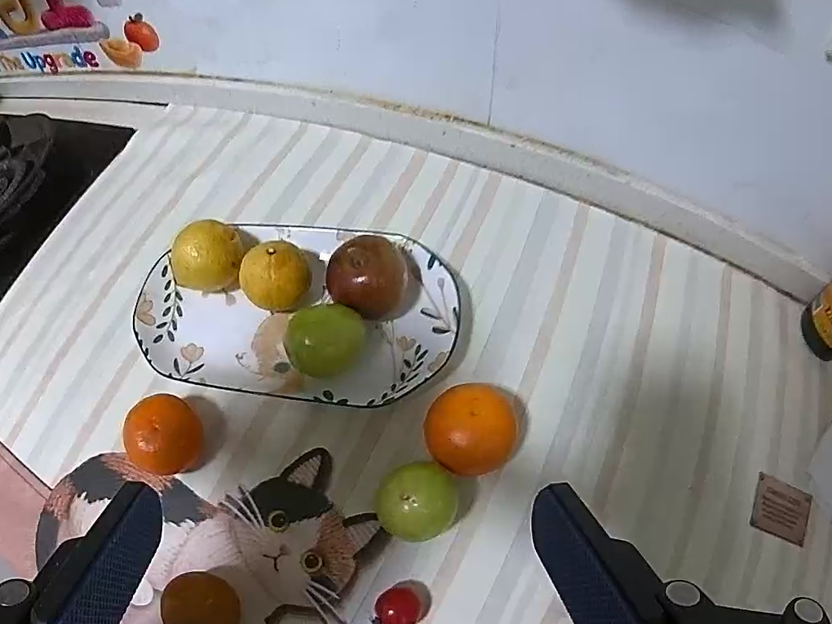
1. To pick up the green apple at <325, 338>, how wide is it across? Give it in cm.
5.9
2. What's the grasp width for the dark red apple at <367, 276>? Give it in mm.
62
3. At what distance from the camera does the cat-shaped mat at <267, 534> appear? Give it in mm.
354
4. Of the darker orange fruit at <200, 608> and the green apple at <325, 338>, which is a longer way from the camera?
green apple
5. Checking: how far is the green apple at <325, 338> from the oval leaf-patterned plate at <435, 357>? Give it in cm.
8.4
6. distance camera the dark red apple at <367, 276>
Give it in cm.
37.0
